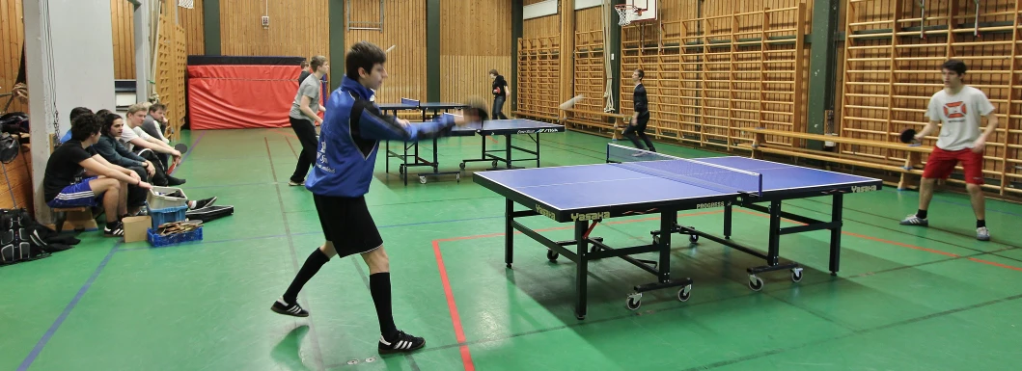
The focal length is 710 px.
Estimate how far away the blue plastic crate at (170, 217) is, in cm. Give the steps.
Endpoints: (149, 214), (187, 209)
Real size ~ 34.7 cm
Apparent size = sqrt((187 - 149)**2 + (214 - 209)**2) = 38 px
Distance from the camera = focal length * real size / apparent size = 710 * 34.7 / 38 = 648.3 cm
